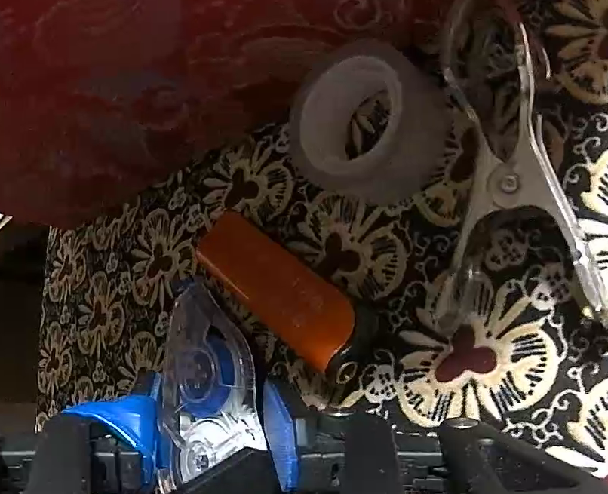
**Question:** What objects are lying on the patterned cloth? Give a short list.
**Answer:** tape roll, clear clip, orange object, correction tape

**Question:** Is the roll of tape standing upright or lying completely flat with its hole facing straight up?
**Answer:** The roll of tape is standing on its edge, tilted so its hole is visible.

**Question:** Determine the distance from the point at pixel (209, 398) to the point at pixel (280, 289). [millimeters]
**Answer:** 42 millimeters

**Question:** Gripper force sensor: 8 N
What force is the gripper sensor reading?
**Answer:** 8 N

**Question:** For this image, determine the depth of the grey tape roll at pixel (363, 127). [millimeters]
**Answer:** 155 millimeters

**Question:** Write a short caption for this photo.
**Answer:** Small stationery items on a floral cloth

